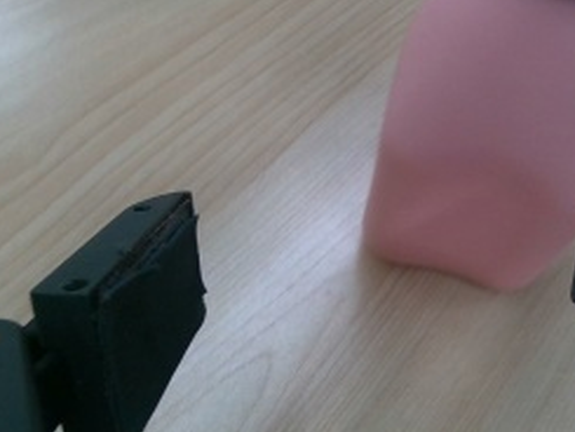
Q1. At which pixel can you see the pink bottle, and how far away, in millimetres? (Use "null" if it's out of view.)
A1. (510,146), 123 mm

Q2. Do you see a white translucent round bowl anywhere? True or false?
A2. false

